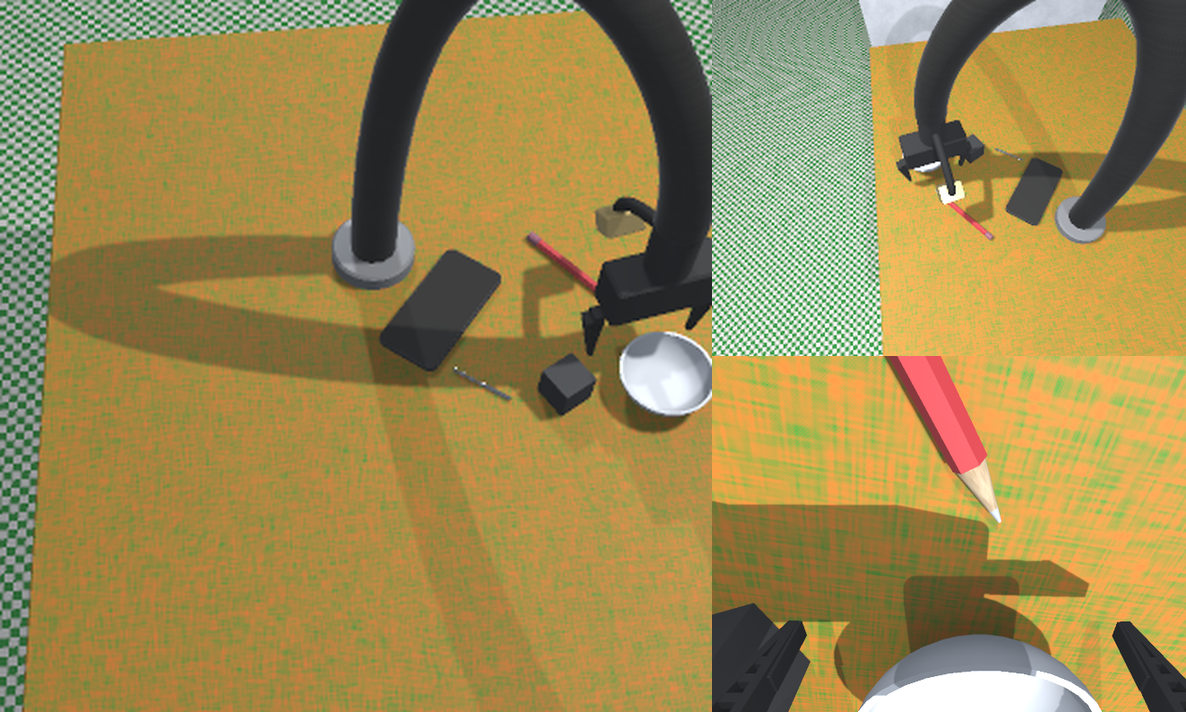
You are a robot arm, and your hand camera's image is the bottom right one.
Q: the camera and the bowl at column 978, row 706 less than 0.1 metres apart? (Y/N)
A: N
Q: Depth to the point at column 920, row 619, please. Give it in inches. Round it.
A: 5 inches
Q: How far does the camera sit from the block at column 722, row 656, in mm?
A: 109 millimetres
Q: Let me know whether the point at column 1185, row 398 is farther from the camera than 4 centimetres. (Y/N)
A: Y
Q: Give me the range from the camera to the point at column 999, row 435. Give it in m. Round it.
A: 0.09 metres
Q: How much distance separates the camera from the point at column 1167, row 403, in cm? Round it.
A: 8 centimetres
